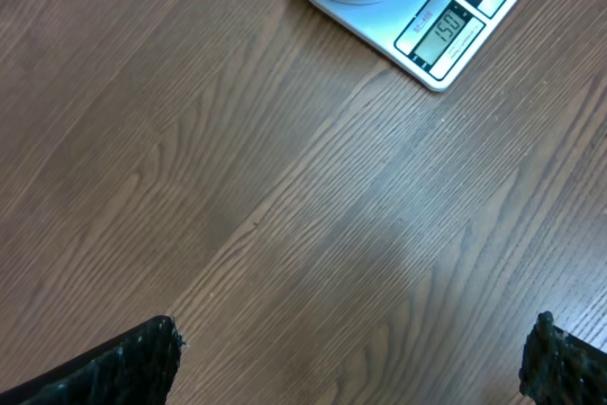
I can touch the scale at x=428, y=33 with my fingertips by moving 6.8 centimetres right, 6.6 centimetres up and 29.2 centimetres forward.
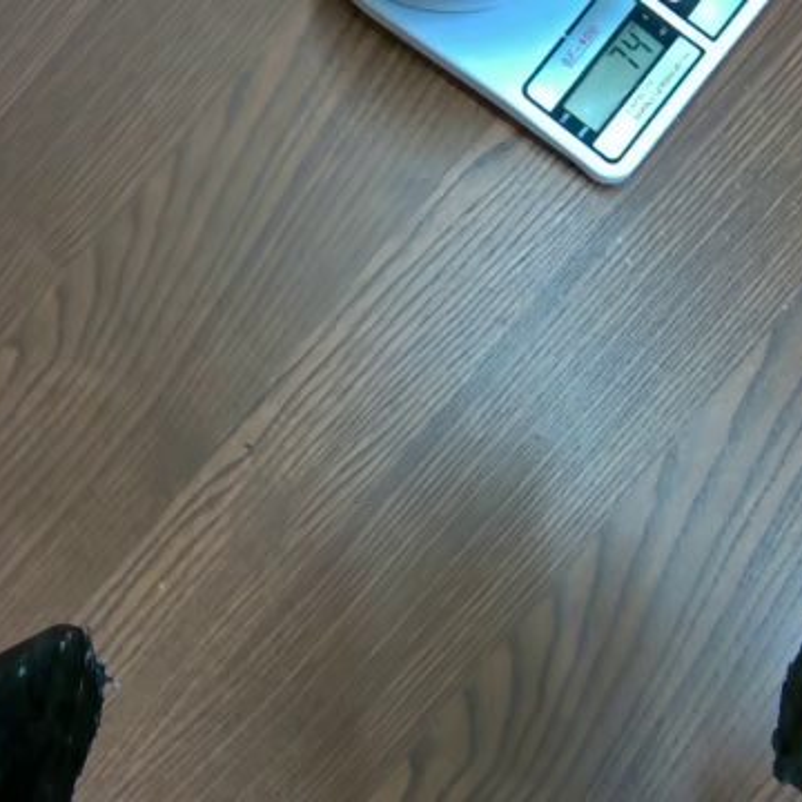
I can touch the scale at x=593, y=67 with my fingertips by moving 6.6 centimetres right, 6.5 centimetres up and 29.2 centimetres forward.
